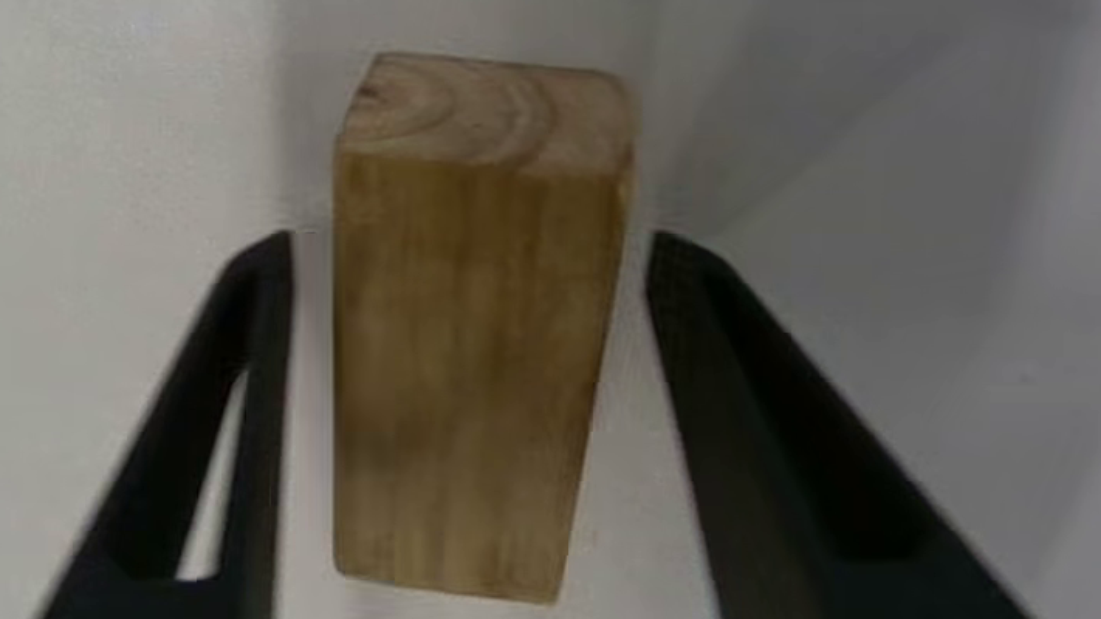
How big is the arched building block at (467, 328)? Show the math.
Real size ≈ 6.9 cm
Endpoints: (441, 591), (494, 61)
Size in the image = √((494 − 441)² + (591 − 61)²) = 533 px
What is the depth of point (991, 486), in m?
0.136
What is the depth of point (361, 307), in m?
0.112
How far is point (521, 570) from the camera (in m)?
0.131
